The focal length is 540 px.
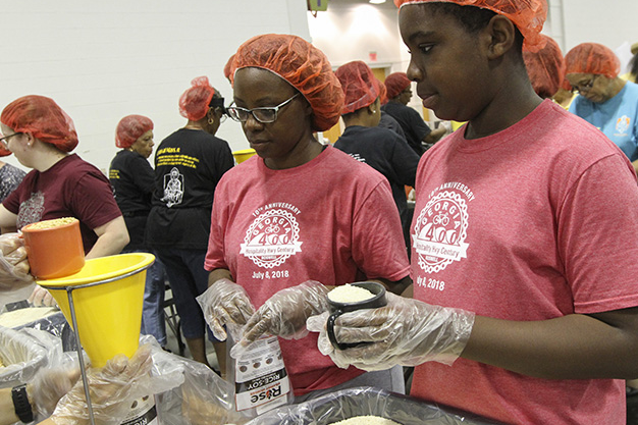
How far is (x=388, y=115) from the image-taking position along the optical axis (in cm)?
418

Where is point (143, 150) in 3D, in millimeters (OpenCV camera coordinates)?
(-1337, -472, 4226)

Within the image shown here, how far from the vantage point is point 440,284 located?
3.16 ft

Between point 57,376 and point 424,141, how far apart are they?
4.02 meters

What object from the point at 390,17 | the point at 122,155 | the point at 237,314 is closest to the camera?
the point at 237,314

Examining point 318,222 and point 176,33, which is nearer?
point 318,222

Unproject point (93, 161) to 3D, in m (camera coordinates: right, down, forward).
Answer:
(-1.76, -0.40, 4.36)

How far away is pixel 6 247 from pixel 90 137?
3396 mm

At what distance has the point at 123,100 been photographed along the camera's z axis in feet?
14.5

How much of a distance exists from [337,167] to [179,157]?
193cm

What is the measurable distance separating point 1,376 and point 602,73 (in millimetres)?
2699

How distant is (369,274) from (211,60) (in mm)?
3962

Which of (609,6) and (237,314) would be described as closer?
(237,314)

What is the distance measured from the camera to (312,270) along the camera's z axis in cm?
137

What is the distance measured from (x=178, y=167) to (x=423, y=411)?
8.11 ft

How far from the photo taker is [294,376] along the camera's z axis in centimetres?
138

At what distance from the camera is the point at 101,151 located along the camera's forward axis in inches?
172

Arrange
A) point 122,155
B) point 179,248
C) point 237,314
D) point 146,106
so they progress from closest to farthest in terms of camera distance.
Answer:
point 237,314, point 179,248, point 122,155, point 146,106

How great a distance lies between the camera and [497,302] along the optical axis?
89 centimetres

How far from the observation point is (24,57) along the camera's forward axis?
3.98m

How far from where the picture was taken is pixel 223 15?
4970mm

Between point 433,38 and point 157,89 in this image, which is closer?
point 433,38

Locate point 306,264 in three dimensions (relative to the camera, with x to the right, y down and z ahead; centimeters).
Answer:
(-3, 13, 137)
